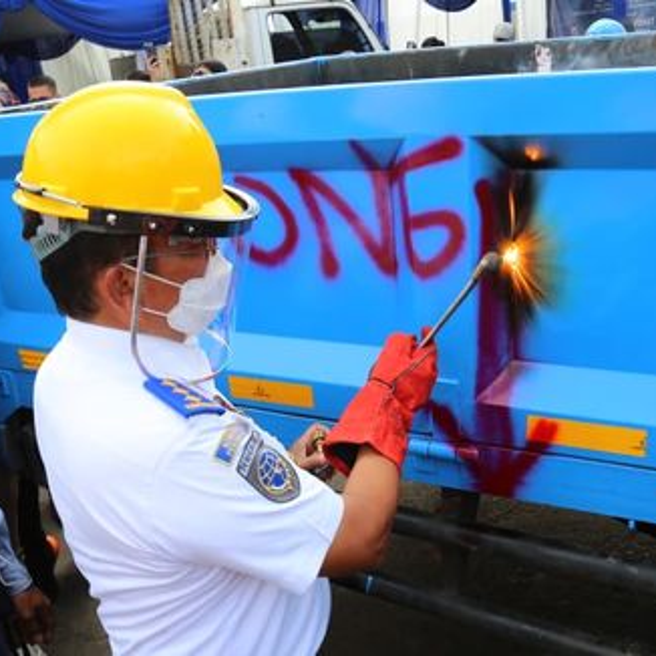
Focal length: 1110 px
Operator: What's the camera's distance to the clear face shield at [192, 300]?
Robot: 1.28 meters
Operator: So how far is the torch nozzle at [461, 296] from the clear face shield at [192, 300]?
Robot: 0.39 meters
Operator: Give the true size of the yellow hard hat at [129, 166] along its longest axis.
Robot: 0.26 meters
